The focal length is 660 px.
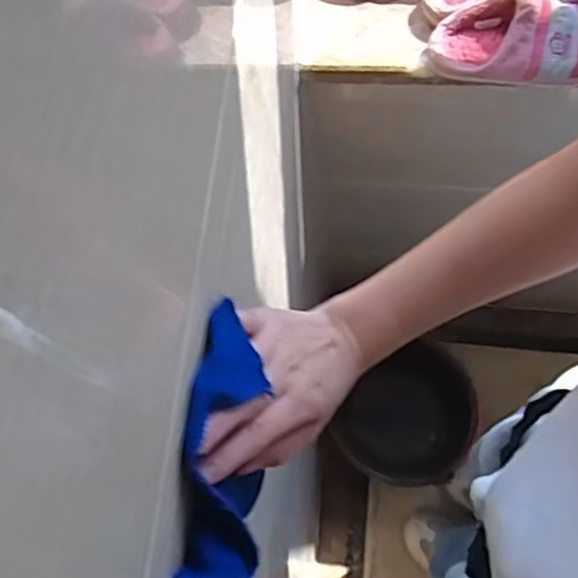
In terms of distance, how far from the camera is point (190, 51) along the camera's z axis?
71.9 centimetres

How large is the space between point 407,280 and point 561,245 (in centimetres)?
10.3

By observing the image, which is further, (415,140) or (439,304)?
(415,140)

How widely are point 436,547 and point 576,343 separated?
1.601 feet

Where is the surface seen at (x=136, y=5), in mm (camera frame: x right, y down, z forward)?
(-171, -318, 692)

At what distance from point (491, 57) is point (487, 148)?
0.229 meters

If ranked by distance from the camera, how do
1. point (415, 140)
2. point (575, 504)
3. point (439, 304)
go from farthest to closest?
point (415, 140)
point (439, 304)
point (575, 504)

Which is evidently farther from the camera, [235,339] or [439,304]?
[439,304]

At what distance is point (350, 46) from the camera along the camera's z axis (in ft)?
2.284

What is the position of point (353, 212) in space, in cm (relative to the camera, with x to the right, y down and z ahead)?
(10.3, -12.8, 106.0)

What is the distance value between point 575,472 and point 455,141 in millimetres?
586

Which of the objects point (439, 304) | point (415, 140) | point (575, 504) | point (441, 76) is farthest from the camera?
point (415, 140)

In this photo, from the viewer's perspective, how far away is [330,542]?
130.1cm

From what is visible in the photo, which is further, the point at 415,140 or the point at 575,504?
the point at 415,140

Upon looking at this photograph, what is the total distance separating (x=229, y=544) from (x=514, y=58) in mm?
514

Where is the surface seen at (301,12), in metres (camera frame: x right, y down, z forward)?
(0.014, -0.307, 0.693)

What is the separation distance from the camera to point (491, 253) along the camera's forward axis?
0.458 meters

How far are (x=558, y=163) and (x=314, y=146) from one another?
1.676 ft

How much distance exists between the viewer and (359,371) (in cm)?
46.7

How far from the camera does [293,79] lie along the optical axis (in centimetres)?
70.1

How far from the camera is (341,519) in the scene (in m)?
1.311

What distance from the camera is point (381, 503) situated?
1.314 metres

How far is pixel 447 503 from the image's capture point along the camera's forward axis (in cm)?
130.0
